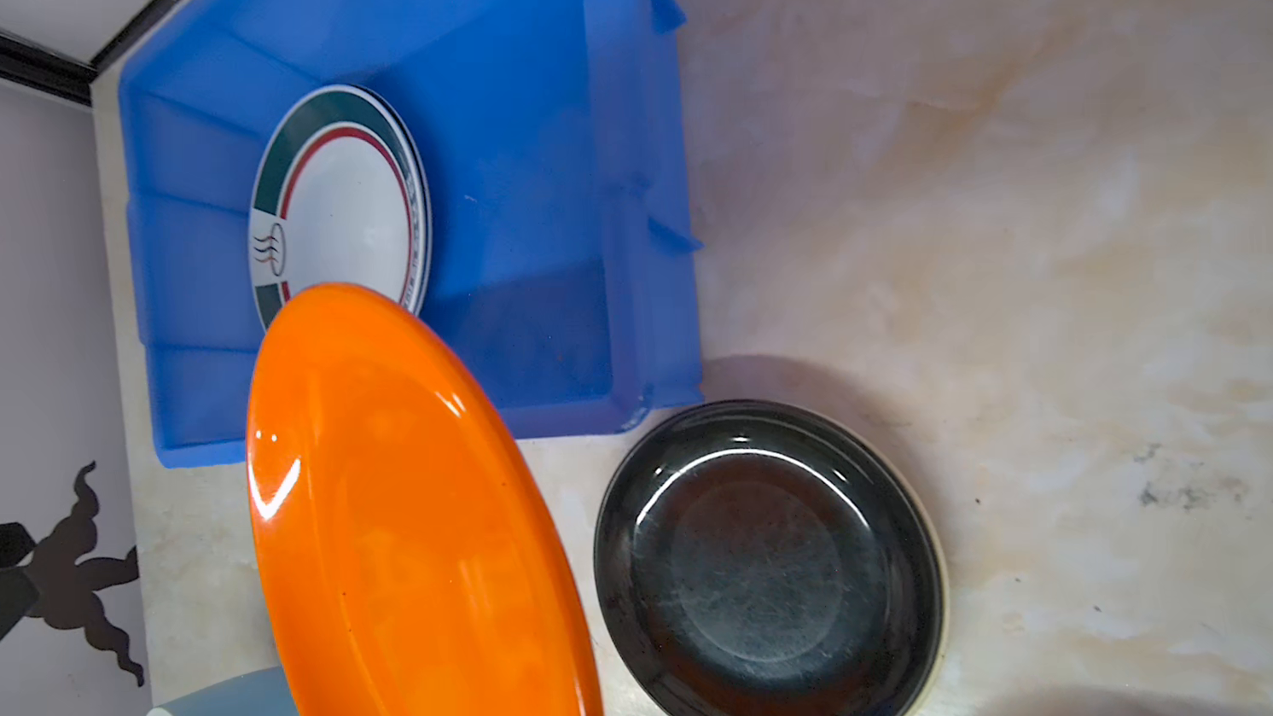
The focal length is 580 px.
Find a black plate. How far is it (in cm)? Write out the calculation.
Location: (765, 555)
Edges: (630, 669), (907, 491)
Apparent size = √((907 - 630)² + (669 - 491)²) = 329 px
True size ≈ 15.6 cm
Distance from the camera = focal length × true size / apparent size = 580 × 15.6 / 329 = 27.5 cm
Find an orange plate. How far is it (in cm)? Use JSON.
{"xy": [418, 584], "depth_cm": 15.8}
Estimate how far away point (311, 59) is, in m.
0.360
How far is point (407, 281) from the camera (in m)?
0.352
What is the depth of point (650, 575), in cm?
29.5
